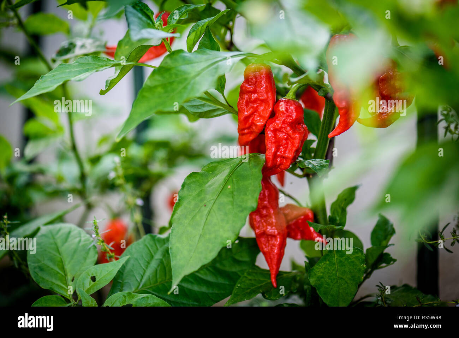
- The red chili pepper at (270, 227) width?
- About 0.021 meters, judging by the image.
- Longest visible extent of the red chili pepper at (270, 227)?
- Looks like 0.067 meters.
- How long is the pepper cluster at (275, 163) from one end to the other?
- About 0.124 meters, I think.
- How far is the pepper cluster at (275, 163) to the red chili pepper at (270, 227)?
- 0.045 meters
